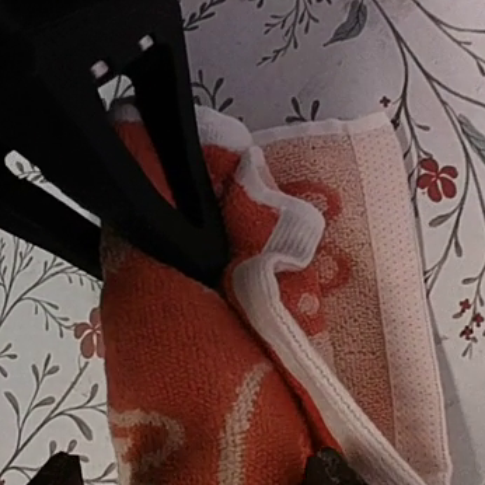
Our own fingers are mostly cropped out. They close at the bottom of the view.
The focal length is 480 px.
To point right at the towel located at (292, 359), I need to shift 2.4 centimetres right and 1.3 centimetres up.
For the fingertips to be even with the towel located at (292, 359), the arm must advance 2.3 centimetres.
